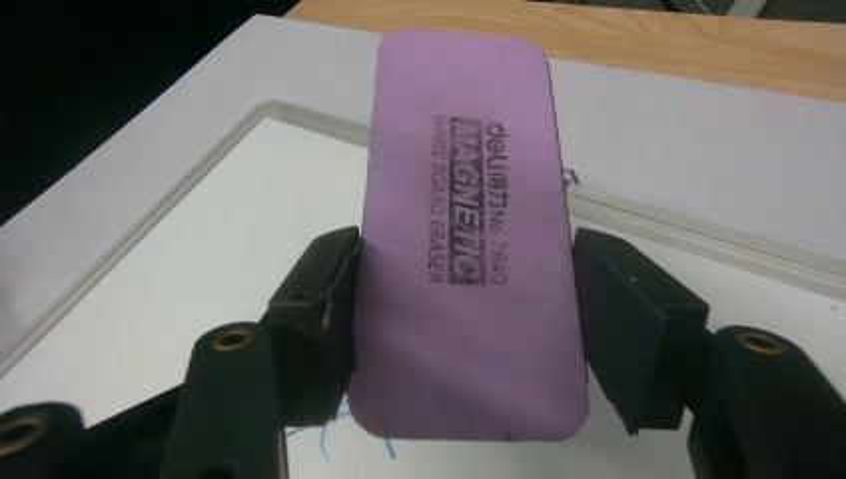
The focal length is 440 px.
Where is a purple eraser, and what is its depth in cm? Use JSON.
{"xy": [467, 374], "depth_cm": 8.6}
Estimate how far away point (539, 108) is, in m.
0.110
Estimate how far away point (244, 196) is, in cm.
29.6
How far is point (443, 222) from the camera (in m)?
0.096
